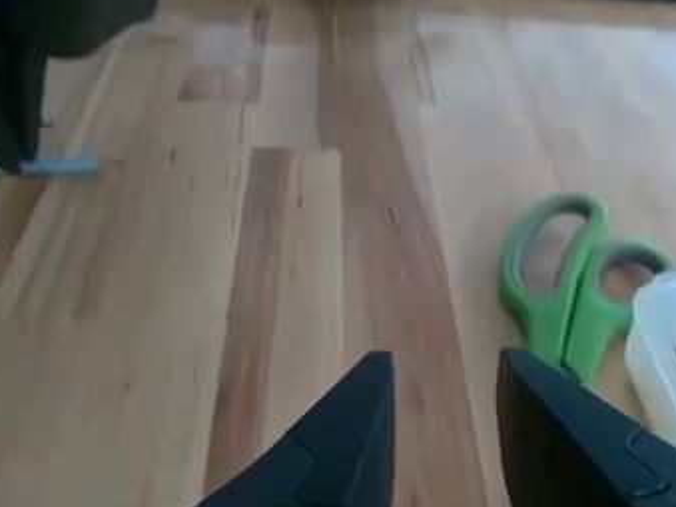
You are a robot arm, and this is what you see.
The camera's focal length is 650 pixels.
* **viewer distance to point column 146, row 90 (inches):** 14.2
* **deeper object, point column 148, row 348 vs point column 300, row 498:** point column 148, row 348
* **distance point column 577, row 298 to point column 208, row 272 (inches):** 5.8
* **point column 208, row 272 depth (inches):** 10.4
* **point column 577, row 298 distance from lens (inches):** 9.9
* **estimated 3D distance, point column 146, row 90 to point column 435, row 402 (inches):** 9.4
